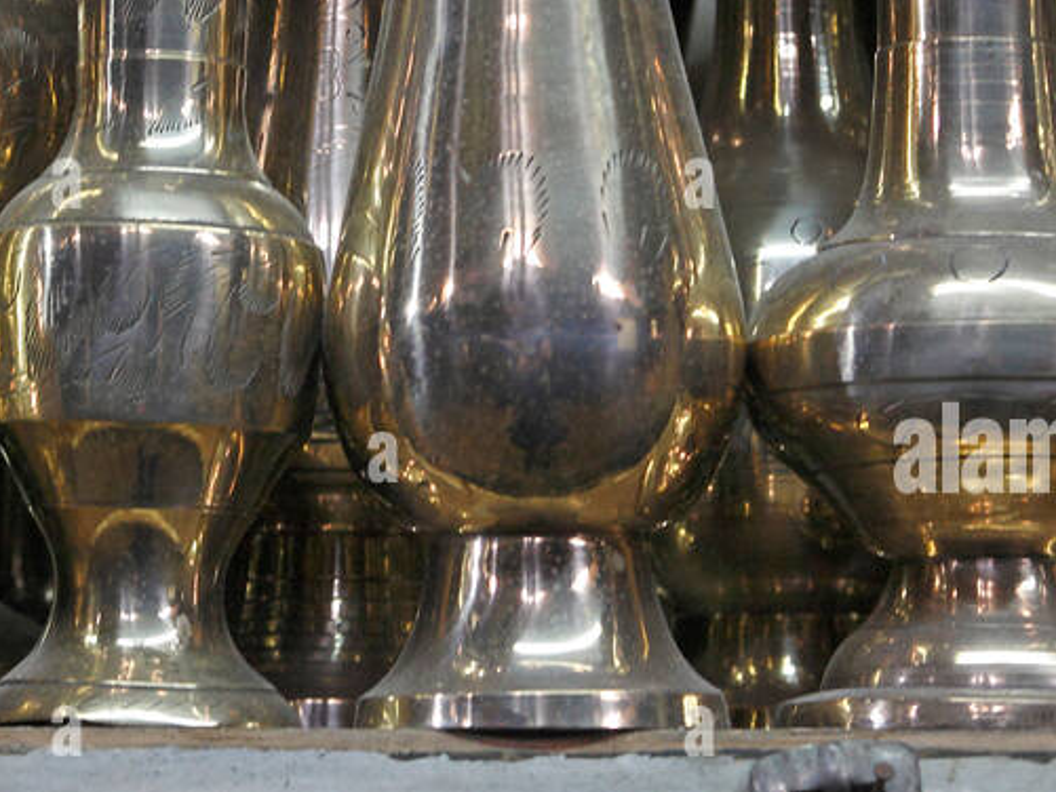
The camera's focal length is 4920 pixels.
<question>distance from camera to the metal latch on shelf at column 839, row 788 in centimetres? Digits only.</question>
<answer>76.9</answer>
<question>the depth at the surface at column 447, row 175 in centimetres? Digits only.</question>
<answer>83.0</answer>
<question>How far does the surface at column 521, row 527 lie from the point of view of this shot in centimetres? Digits only.</question>
<answer>82.3</answer>
